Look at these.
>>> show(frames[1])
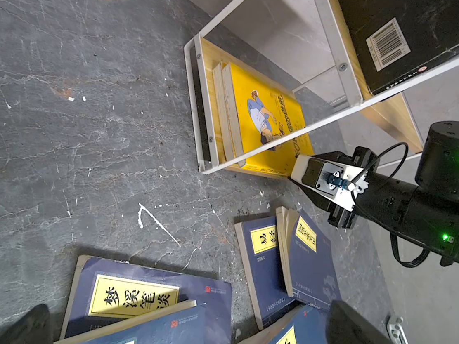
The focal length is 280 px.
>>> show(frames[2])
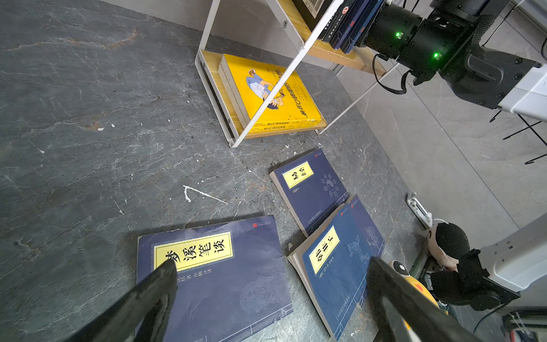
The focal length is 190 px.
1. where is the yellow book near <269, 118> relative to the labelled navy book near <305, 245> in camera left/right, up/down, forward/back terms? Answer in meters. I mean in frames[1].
Left 0.067 m, up 0.192 m, back 0.028 m
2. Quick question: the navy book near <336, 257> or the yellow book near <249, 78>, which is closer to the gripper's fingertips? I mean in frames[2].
The navy book
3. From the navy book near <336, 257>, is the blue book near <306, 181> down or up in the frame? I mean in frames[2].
Up
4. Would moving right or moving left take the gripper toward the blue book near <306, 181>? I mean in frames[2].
Right
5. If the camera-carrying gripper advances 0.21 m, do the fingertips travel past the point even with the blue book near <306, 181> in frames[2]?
No
